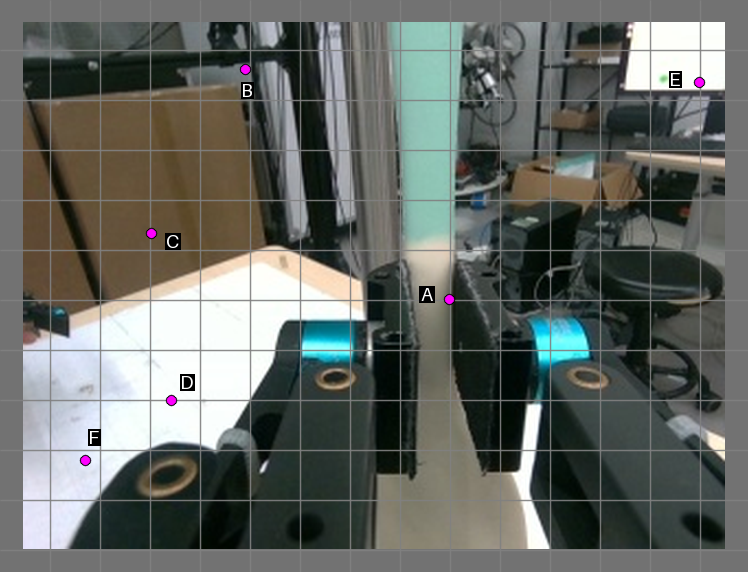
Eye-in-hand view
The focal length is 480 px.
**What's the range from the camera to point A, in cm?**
12 centimeters

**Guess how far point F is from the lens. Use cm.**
47 centimeters

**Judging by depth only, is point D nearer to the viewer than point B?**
yep

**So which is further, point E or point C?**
point C

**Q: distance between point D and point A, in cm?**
51 centimeters

